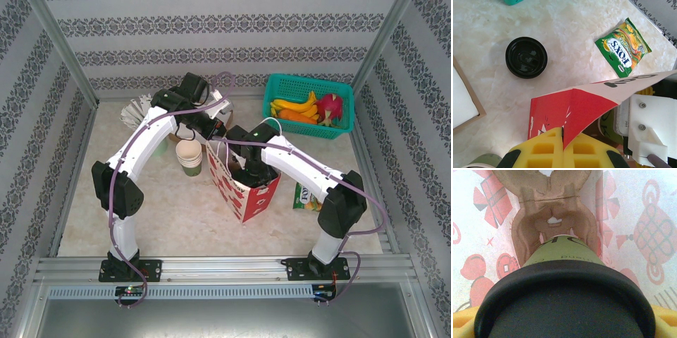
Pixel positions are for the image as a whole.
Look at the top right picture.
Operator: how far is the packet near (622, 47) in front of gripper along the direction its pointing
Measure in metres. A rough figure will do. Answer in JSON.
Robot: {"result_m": 0.34}
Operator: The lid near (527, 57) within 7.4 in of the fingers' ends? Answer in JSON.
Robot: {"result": false}
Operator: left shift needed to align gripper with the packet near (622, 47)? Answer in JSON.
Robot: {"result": false}
